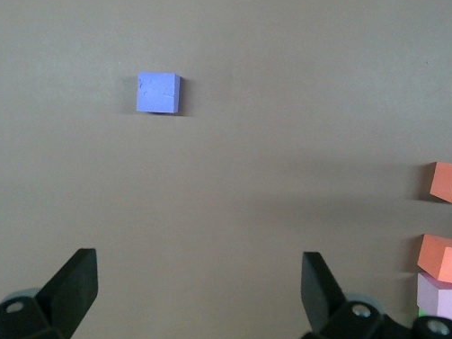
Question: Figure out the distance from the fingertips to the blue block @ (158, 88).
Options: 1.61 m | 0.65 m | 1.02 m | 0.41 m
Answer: 0.41 m

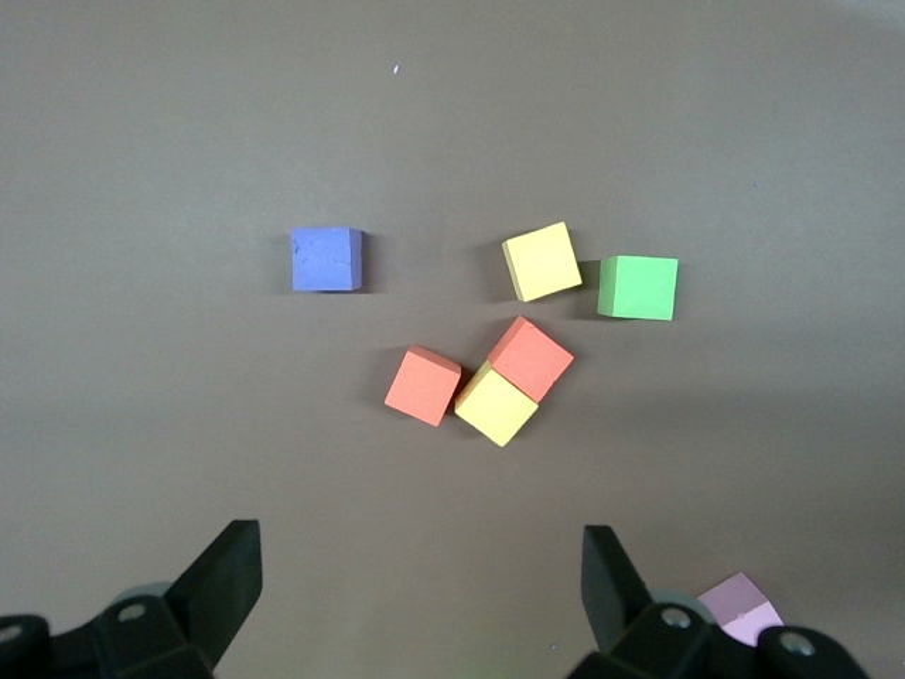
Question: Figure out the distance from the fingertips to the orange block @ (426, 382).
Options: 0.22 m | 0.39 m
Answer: 0.39 m

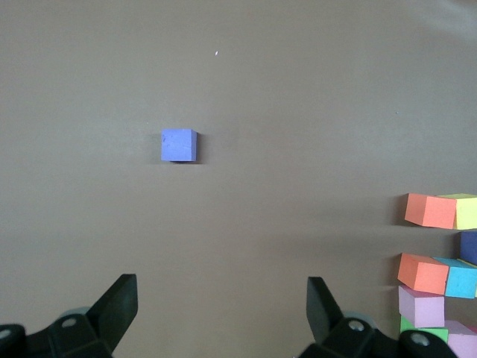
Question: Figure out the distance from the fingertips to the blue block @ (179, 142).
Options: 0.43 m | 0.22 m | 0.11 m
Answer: 0.43 m

